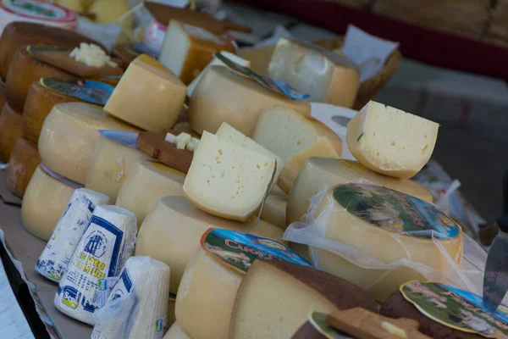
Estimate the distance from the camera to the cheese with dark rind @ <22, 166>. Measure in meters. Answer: 1.75m
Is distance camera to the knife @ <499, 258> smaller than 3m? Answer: yep
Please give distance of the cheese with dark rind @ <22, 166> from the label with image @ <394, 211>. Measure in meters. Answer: 0.71m
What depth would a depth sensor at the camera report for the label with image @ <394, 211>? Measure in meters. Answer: 1.29m
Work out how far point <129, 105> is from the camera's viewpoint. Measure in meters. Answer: 1.61m
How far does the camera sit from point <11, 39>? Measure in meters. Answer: 1.94m
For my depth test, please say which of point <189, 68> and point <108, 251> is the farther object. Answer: point <189, 68>
